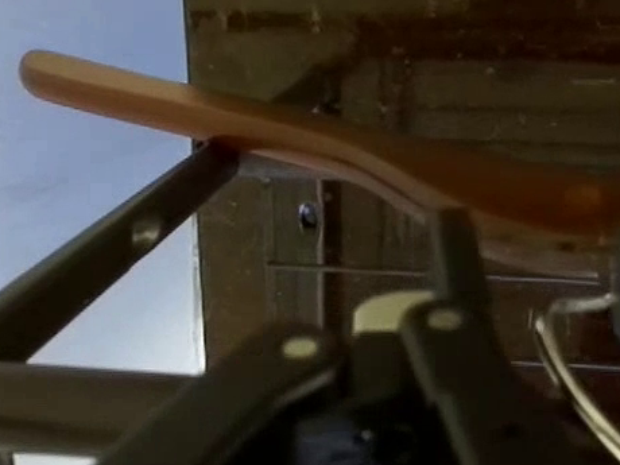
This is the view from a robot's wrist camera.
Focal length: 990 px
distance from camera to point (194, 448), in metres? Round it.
I'd say 0.10 metres.
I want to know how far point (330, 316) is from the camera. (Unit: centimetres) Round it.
Roughly 49 centimetres.
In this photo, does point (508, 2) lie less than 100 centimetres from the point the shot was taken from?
Yes.
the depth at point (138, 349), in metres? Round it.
I'd estimate 1.12 metres.
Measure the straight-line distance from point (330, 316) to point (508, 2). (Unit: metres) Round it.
Just about 0.18 metres.
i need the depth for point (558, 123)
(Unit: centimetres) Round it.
45 centimetres.
